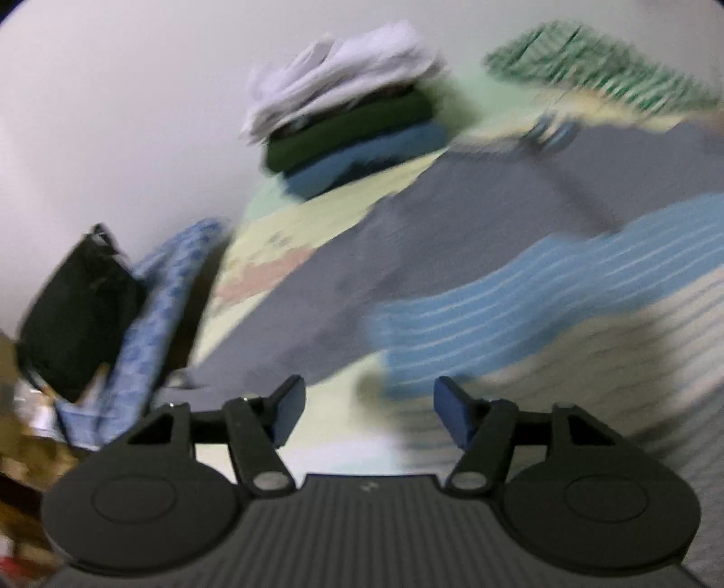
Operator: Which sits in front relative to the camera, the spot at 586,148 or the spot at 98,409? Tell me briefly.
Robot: The spot at 586,148 sits closer.
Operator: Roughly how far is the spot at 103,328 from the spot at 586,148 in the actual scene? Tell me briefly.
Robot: Roughly 66.6 centimetres.
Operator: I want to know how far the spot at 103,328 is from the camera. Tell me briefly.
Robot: It's roughly 39.5 centimetres from the lens.
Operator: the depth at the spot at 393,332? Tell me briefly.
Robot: Maybe 20.4 centimetres.
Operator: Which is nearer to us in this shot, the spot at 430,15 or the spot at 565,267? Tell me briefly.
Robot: I'd say the spot at 565,267.
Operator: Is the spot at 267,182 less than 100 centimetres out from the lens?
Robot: Yes
